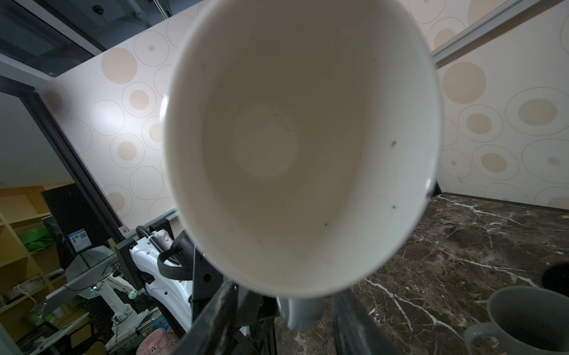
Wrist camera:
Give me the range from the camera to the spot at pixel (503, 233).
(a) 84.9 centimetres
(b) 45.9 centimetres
(b)
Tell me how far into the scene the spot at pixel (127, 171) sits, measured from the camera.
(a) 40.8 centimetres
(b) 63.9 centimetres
(b)
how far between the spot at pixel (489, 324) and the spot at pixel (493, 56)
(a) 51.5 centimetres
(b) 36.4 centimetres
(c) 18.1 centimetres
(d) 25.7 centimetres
(a)
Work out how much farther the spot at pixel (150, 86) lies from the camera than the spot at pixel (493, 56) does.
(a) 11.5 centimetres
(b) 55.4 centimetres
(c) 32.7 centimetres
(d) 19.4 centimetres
(d)
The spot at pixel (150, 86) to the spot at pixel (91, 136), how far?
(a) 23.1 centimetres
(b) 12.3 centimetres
(a)
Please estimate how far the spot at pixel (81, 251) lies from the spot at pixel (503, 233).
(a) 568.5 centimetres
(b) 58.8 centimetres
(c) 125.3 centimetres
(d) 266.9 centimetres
(c)
